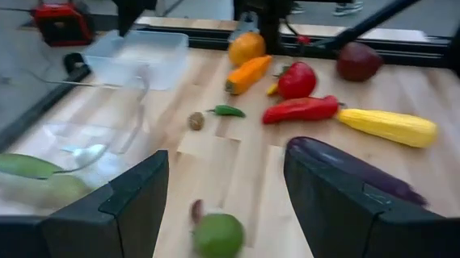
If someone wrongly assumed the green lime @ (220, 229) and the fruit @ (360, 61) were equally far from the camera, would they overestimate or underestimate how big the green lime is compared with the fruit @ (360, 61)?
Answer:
overestimate
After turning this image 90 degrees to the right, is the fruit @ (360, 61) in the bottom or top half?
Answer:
bottom
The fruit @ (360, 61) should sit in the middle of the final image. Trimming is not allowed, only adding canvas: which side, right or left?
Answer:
right
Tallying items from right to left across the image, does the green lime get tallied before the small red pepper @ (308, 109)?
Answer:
no
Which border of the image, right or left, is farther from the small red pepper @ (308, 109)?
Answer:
left
